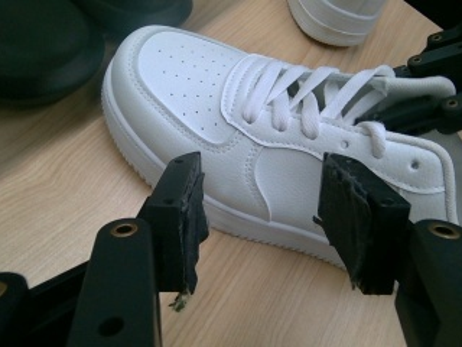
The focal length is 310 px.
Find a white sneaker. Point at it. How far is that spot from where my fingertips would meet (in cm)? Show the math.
Where the fingertips would meet: at (259, 179), depth ≈ 11.2 cm
White sneaker: at (207, 97), depth ≈ 17.0 cm
Forward = object depth − fingertip depth = 17.0 − 11.2 = 5.8 cm
Right of the fingertips ≈ -2.3 cm
Down from the fingertips ≈ -4.3 cm
Straight-line distance = √(forward² + right² + down²) = √(5.8² + (-2.3)² + (-4.3)²) = 7.6 cm
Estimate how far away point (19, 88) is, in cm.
16.9
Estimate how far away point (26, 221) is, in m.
0.171
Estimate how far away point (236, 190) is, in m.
0.172
